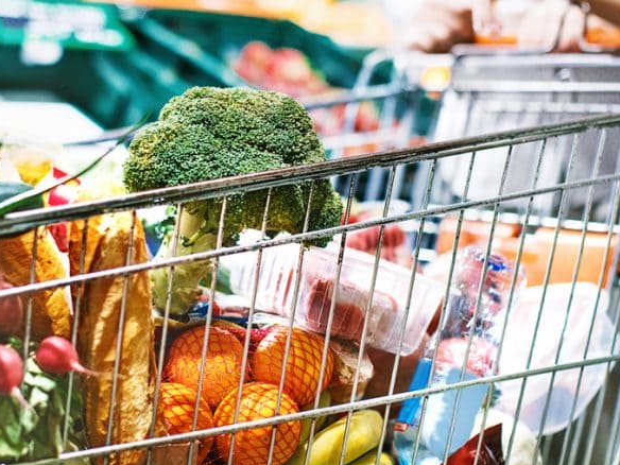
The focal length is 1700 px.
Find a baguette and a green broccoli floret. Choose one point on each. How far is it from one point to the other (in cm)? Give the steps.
Baguette: pixel (117, 345), depth ≈ 137.0 cm
Green broccoli floret: pixel (222, 154), depth ≈ 144.7 cm
Offset in the image plane ≈ 17.6 cm
Depth offset = 144.7 − 137.0 = 7.7 cm
Straight-line distance = √(offset in the image plane² + depth offset²) = √(17.6² + 7.7²) = 19.2 cm
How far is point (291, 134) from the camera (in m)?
1.483
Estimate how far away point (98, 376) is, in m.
1.393
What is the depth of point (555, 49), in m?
2.090
